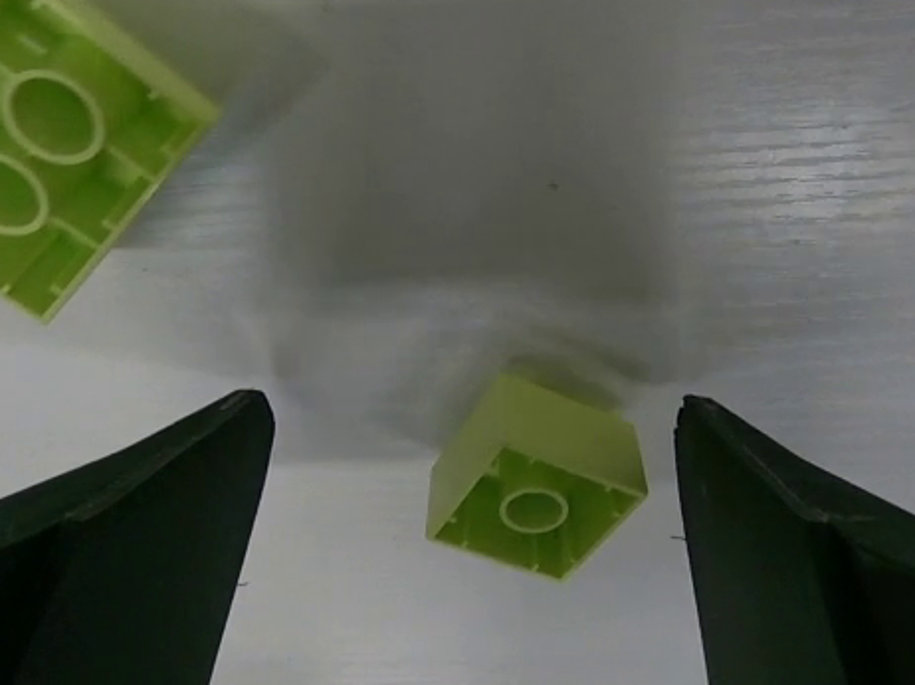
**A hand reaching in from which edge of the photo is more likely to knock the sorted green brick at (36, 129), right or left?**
Left.

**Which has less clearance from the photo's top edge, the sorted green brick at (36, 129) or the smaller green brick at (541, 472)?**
The sorted green brick.

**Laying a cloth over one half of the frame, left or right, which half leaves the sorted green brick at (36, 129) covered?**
Left.

